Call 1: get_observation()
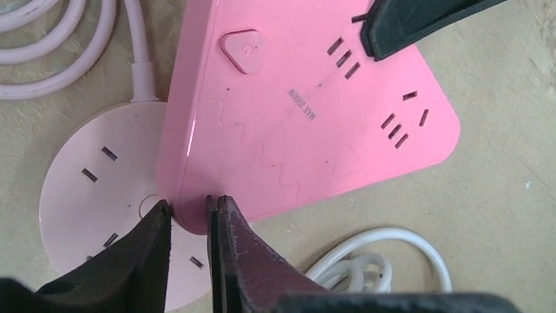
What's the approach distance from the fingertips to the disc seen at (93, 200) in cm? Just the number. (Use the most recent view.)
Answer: 3.3
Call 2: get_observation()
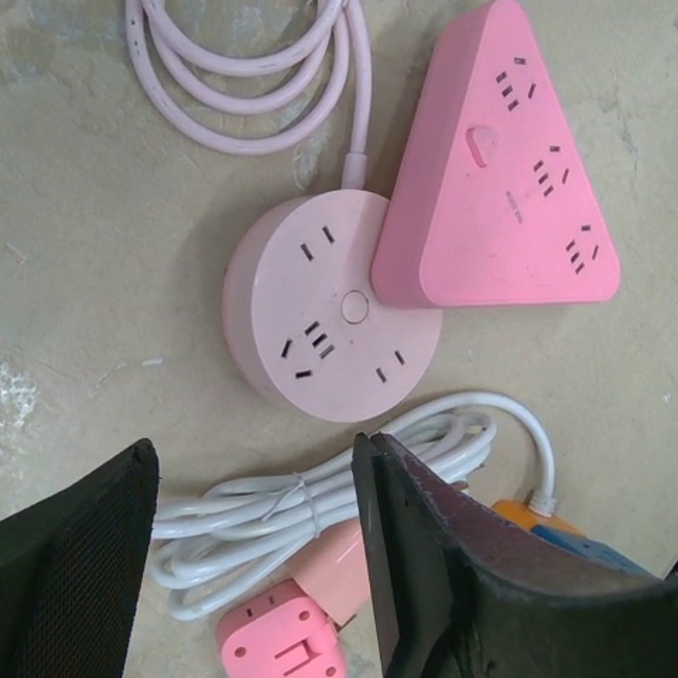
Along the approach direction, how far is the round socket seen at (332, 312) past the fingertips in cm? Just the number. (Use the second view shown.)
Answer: 10.0
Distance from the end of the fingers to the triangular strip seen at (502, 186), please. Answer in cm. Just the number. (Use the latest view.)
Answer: 16.9
